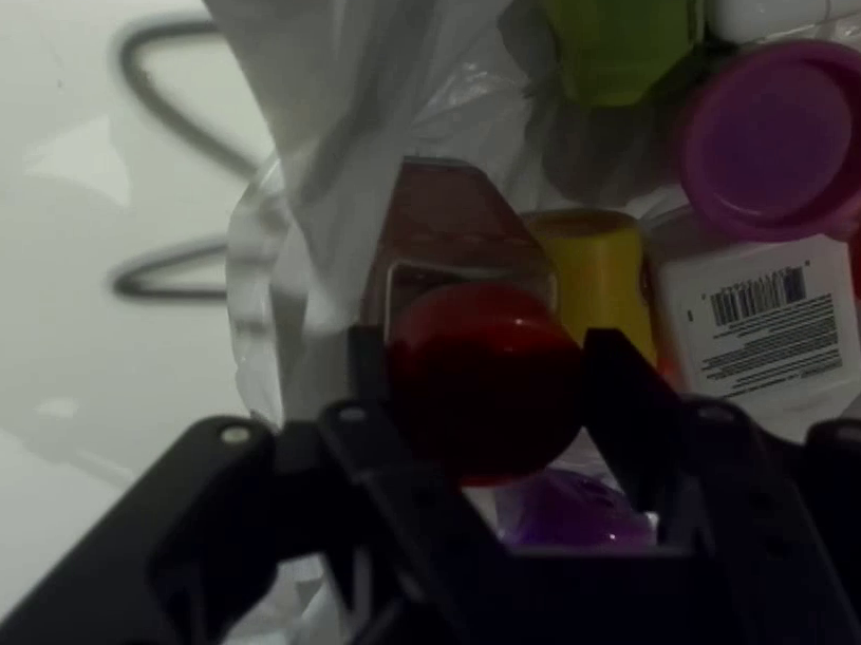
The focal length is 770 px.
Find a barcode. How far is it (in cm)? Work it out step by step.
Pixel: (757, 297)
Opposite edges: (713, 310), (804, 281)
Size in the image = √((804 - 713)² + (310 - 281)²) = 96 px
True size ≈ 2.7 cm
Distance from the camera = focal length × true size / size in the image = 770 × 2.7 / 96 = 21.7 cm
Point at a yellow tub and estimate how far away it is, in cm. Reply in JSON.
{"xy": [603, 282], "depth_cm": 22.7}
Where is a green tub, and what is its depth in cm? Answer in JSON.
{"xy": [623, 6], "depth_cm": 19.1}
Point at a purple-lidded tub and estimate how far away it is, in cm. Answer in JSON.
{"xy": [788, 138], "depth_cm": 19.4}
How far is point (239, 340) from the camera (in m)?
0.276
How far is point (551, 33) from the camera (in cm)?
21.1
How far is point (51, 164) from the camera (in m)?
0.251
